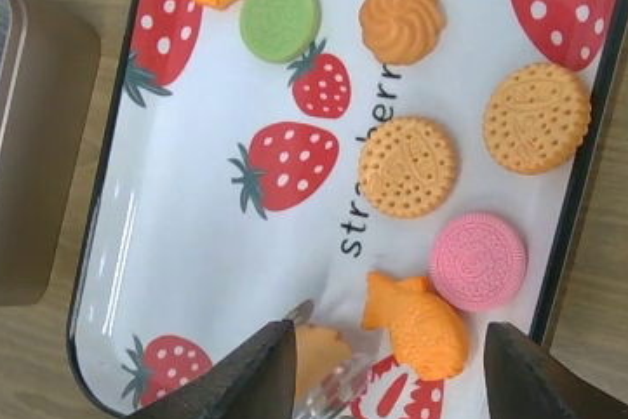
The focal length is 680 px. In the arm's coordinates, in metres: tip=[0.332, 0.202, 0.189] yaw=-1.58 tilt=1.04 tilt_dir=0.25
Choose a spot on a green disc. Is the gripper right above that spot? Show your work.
Green disc: pixel (280, 16)
Where the gripper would land: (536, 351)
Offset right in the picture: about -0.121 m
Offset up in the picture: about 0.170 m
Picture right, in the arm's axes = (cos(yaw), sin(yaw)) = (cos(-1.58), sin(-1.58)) = (-0.009, -1.000)
Picture up, in the arm's axes = (-sin(yaw), cos(yaw)) = (1.000, -0.009)
Move = offset right * picture right + offset up * picture up = -0.121 * (-0.009, -1.000) + 0.170 * (1.000, -0.009) = (0.171, 0.119) m
Target = tip + move = (0.332, 0.202) + (0.171, 0.119) = (0.503, 0.321) m
Distance to move = sqrt(0.171^2 + 0.119^2) = 0.208 m
Lined up (within 0.02 m)? 0.208 >= 0.02, so no
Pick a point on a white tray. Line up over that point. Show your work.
White tray: pixel (176, 263)
Where the gripper would land: (536, 351)
Offset right in the picture: about -0.196 m
Offset up in the picture: about 0.049 m
Picture right, in the arm's axes = (cos(yaw), sin(yaw)) = (cos(-1.58), sin(-1.58)) = (-0.009, -1.000)
Picture up, in the arm's axes = (-sin(yaw), cos(yaw)) = (1.000, -0.009)
Move = offset right * picture right + offset up * picture up = -0.196 * (-0.009, -1.000) + 0.049 * (1.000, -0.009) = (0.051, 0.196) m
Target = tip + move = (0.332, 0.202) + (0.051, 0.196) = (0.383, 0.398) m
Distance to move = sqrt(0.051^2 + 0.196^2) = 0.203 m
Lined up before the move (within 0.02 m)? 0.203 >= 0.02, so no
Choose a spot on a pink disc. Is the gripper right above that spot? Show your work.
Pink disc: pixel (477, 263)
Where the gripper would land: (536, 351)
Offset right in the picture: about -0.022 m
Offset up in the picture: about 0.039 m
Picture right, in the arm's axes = (cos(yaw), sin(yaw)) = (cos(-1.58), sin(-1.58)) = (-0.009, -1.000)
Picture up, in the arm's axes = (-sin(yaw), cos(yaw)) = (1.000, -0.009)
Move = offset right * picture right + offset up * picture up = -0.022 * (-0.009, -1.000) + 0.039 * (1.000, -0.009) = (0.039, 0.022) m
Target = tip + move = (0.332, 0.202) + (0.039, 0.022) = (0.371, 0.224) m
Distance to move = sqrt(0.039^2 + 0.022^2) = 0.045 m
Lined up (within 0.02 m)? 0.045 >= 0.02, so no
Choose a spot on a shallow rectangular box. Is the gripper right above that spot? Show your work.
Shallow rectangular box: pixel (49, 72)
Where the gripper would land: (536, 351)
Offset right in the picture: about -0.257 m
Offset up in the picture: about 0.156 m
Picture right, in the arm's axes = (cos(yaw), sin(yaw)) = (cos(-1.58), sin(-1.58)) = (-0.009, -1.000)
Picture up, in the arm's axes = (-sin(yaw), cos(yaw)) = (1.000, -0.009)
Move = offset right * picture right + offset up * picture up = -0.257 * (-0.009, -1.000) + 0.156 * (1.000, -0.009) = (0.158, 0.256) m
Target = tip + move = (0.332, 0.202) + (0.158, 0.256) = (0.490, 0.458) m
Distance to move = sqrt(0.158^2 + 0.256^2) = 0.301 m
Lined up (within 0.02 m)? 0.301 >= 0.02, so no
